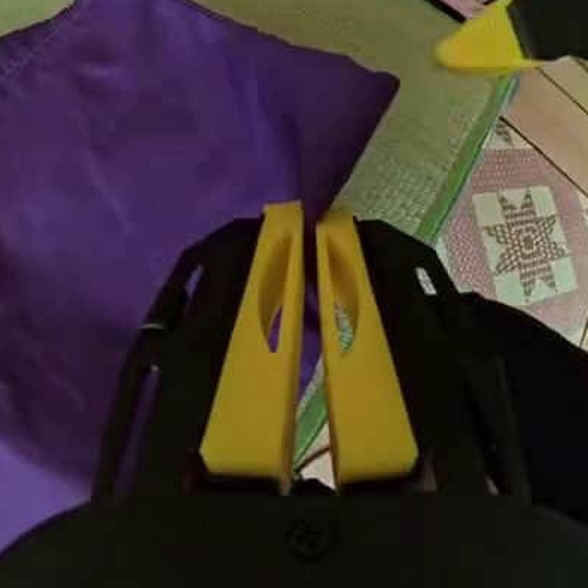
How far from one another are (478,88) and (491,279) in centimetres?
66.9

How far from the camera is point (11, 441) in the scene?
20.4cm

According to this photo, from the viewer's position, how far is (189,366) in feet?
0.263

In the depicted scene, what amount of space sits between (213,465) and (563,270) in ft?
3.879

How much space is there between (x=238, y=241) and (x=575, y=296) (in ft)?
3.859

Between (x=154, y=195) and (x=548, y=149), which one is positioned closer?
(x=154, y=195)

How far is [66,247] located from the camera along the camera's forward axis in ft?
0.810

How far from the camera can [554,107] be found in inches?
41.15

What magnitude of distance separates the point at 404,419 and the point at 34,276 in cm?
25.1

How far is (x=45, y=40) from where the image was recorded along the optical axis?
256mm

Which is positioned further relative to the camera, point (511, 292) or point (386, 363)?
point (511, 292)

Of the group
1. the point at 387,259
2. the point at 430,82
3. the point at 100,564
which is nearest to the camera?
the point at 100,564

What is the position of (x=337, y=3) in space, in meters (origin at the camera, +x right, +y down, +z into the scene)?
(0.042, -0.285, 0.345)

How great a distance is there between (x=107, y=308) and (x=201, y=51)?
7.53 inches

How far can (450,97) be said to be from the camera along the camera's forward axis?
0.342 m

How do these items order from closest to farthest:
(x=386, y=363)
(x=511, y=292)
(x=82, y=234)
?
1. (x=386, y=363)
2. (x=82, y=234)
3. (x=511, y=292)

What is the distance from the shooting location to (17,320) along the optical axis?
0.231 metres

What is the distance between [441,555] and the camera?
5.0cm

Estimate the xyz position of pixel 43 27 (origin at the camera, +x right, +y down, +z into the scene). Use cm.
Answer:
(-20.9, -20.6, 25.7)

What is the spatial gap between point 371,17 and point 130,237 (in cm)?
31.4

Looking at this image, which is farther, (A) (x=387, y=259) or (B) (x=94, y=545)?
(A) (x=387, y=259)

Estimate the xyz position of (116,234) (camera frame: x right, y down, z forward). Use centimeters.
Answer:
(-11.5, -3.6, 25.5)

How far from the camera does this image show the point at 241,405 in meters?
0.075
